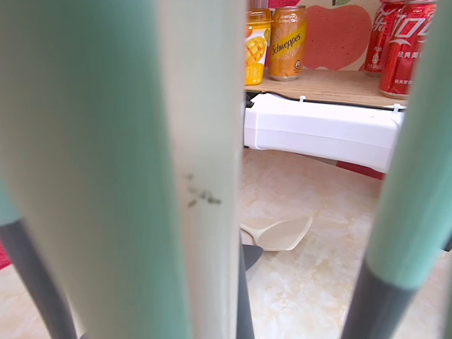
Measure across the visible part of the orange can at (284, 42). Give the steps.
Actual size ≈ 6.2 cm
Edges: (271, 41), (305, 44)
Size in pixels = √((305 - 271)² + (44 - 41)²) = 34 px
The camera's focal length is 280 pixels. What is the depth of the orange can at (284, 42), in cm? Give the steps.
Distance = focal length · actual size / size in pixels = 280 · 6.2 / 34 = 51.1 cm
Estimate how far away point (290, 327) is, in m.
0.37
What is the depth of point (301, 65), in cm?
54.1
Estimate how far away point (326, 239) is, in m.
0.49
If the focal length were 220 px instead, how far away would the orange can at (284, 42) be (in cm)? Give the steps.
Distance = focal length · actual size / size in pixels = 220 · 6.2 / 34 = 40.1 cm
